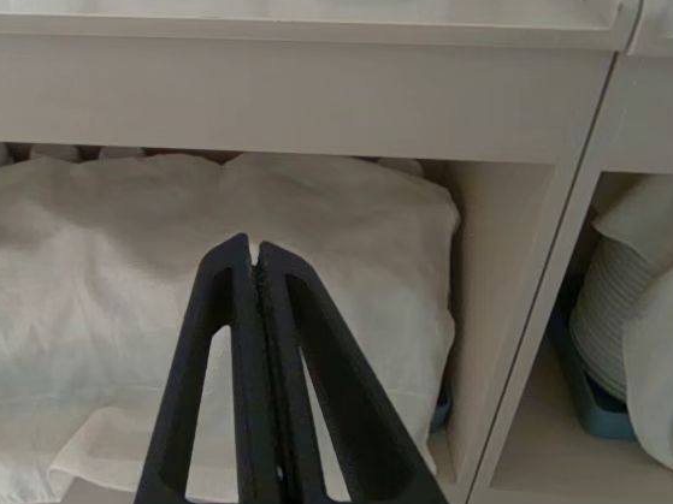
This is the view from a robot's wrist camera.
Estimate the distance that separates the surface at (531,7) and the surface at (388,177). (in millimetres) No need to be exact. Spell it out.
Three hundred thirty-one millimetres
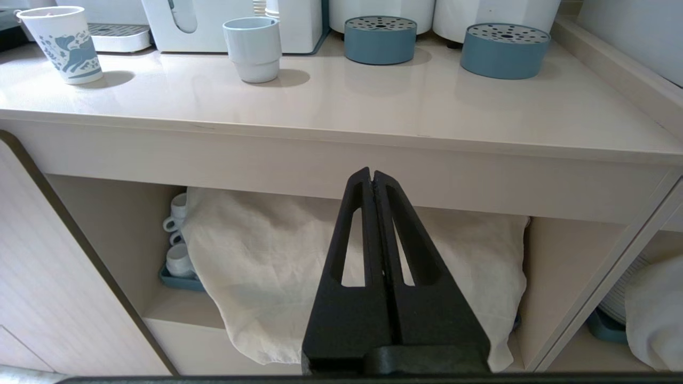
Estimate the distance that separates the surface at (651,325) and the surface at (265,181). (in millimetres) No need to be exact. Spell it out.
Seven hundred forty-three millimetres
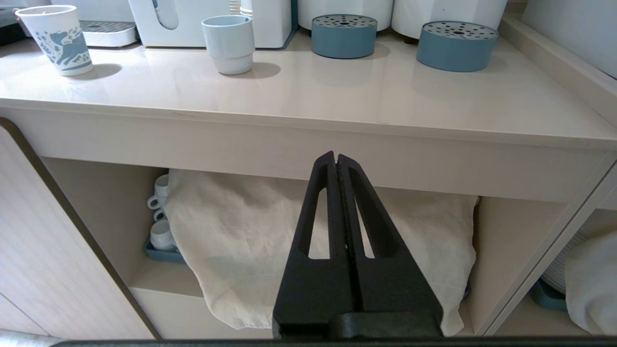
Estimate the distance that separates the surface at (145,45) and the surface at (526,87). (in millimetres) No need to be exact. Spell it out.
Six hundred eighty-two millimetres
